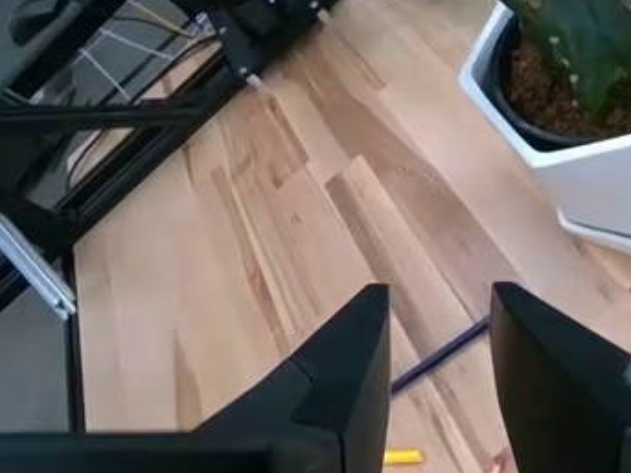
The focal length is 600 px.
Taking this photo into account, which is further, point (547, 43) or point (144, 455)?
point (547, 43)

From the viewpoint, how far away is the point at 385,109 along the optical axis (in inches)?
20.89

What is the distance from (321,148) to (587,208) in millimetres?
301

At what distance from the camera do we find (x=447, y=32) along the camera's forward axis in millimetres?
525

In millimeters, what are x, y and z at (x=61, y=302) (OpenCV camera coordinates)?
(-277, 72, 699)

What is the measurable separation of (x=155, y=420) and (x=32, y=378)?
0.736ft

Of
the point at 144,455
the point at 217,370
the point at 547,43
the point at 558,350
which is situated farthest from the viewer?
the point at 217,370

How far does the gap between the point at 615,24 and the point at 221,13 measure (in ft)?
2.016

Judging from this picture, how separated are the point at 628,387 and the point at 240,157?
59.1 cm

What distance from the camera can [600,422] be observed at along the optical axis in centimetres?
6.1

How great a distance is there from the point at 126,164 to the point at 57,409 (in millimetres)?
283

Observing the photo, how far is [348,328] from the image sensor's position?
0.276 feet

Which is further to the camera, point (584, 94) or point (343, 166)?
point (343, 166)

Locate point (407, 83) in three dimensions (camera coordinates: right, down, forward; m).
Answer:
(0.084, -0.138, 0.528)

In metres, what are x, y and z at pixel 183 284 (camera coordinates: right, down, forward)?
(-0.125, 0.045, 0.597)

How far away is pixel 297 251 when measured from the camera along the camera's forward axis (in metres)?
0.520

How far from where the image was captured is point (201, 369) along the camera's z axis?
1.731ft

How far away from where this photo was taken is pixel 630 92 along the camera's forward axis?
254mm

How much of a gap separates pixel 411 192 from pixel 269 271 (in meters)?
0.145

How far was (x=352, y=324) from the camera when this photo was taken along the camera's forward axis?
0.281 ft

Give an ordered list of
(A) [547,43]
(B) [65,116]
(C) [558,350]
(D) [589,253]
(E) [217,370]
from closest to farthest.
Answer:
(C) [558,350]
(A) [547,43]
(D) [589,253]
(E) [217,370]
(B) [65,116]

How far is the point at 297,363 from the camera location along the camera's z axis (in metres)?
0.074

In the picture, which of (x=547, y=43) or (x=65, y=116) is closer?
(x=547, y=43)
